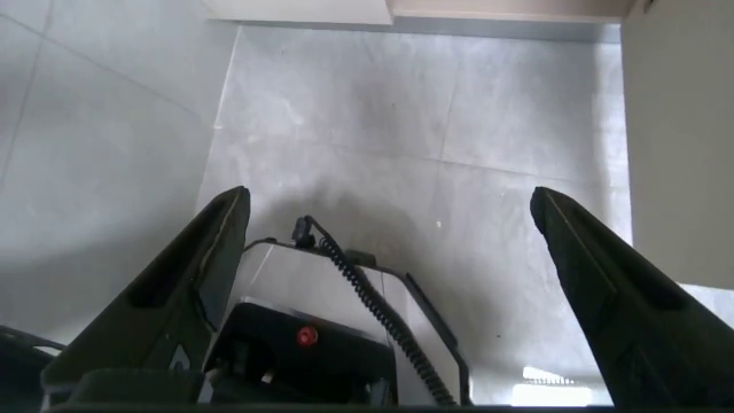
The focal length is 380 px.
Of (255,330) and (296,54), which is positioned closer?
(255,330)

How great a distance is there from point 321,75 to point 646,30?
604 mm

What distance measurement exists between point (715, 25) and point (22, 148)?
854mm

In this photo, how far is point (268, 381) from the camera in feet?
1.825

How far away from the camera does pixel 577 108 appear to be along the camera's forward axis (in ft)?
2.286

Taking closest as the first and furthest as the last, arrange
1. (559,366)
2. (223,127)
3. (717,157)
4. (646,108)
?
(717,157) < (646,108) < (559,366) < (223,127)

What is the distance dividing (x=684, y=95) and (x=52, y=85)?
83.2 centimetres

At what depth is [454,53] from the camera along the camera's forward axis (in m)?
0.775

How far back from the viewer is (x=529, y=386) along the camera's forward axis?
0.690 m

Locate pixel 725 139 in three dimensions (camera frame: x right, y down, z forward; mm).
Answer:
(303, -55, 314)

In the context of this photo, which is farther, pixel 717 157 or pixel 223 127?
pixel 223 127

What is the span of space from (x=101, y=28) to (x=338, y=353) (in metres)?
0.658

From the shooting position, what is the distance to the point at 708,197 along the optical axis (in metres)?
0.338

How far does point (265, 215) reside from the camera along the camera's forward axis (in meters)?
0.866

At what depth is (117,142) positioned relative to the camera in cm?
69.7

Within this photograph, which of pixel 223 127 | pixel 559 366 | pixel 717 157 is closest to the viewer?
pixel 717 157

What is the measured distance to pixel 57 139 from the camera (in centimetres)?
60.2

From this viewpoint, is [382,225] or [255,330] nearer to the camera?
[255,330]

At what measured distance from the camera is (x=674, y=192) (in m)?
0.390

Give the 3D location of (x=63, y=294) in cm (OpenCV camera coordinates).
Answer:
(-52.9, 15.8, 65.5)

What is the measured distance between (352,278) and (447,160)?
0.358m

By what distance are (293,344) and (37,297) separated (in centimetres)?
44.4

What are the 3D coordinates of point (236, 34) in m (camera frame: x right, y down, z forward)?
(-0.317, -0.421, 0.929)
